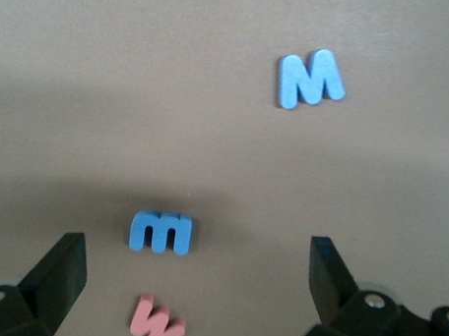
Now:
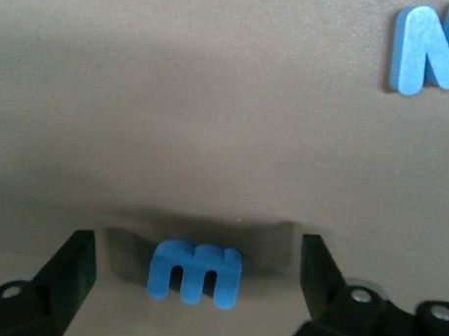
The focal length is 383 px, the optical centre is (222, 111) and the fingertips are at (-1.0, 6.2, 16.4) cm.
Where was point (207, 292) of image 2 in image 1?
[169, 244]
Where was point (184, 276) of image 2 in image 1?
[154, 233]
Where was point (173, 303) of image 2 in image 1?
[147, 253]
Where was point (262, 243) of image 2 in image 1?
[204, 208]
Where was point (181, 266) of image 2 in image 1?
[151, 226]
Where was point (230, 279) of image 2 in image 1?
[184, 234]
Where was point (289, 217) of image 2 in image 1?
[221, 191]
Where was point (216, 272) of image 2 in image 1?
[174, 229]
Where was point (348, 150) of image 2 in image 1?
[256, 145]
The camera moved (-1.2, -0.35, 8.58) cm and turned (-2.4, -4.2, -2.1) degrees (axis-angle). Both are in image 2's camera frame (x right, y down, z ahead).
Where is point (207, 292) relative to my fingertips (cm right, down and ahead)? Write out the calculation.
In image 1: (169, 244)
Lens distortion: small
Without the rotation = (169, 244) rotated by (2.4, 4.2, 2.1) degrees = (193, 224)
Disparity in y = 224 − 292 = -68 px
Pixels from centre = 224 − 111 = 113 px
Depth = (focal length × move down − pixels from centre × move ahead) / disparity = (383 × (-0.35) − 113 × 8.58) / (-68) = (-134.05 − 969.54) / (-68) = -1103.59 / (-68) = 16.2 cm
Right of the camera = (x − centre x) × depth / focal length = (207 − 222) × 16.2 / 383 = -0.6 cm
Down from the camera = (y − centre y) × depth / focal length = (292 − 111) × 16.2 / 383 = 7.7 cm
Offset = (right, down, depth) − fingertips = (-0.6, 7.7, 16.2) − (-1.0, 6.2, 16.4) = (0.4, 1.5, -0.2) cm
If I closed now, would that point be between the fingertips? maybe
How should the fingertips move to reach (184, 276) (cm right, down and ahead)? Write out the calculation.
In image 1: (154, 233)
Lens distortion: small
Without the rotation = (154, 233) rotated by (2.4, 4.2, 2.1) degrees = (179, 212)
Disparity in y = 212 − 276 = -64 px
Pixels from centre = 212 − 111 = 101 px
Depth = (focal length × move down − pixels from centre × move ahead) / disparity = (383 × (-0.35) − 101 × 8.58) / (-64) = (-134.05 − 866.58) / (-64) = -1000.63 / (-64) = 15.6 cm
Right of the camera = (x − centre x) × depth / focal length = (184 − 222) × 15.6 / 383 = -1.5 cm
Down from the camera = (y − centre y) × depth / focal length = (276 − 111) × 15.6 / 383 = 6.7 cm
Offset = (right, down, depth) − fingertips = (-1.5, 6.7, 15.6) − (-1.0, 6.2, 16.4) = (-0.5, 0.5, -0.8) cm
If I closed now, would that point be between the fingertips? yes
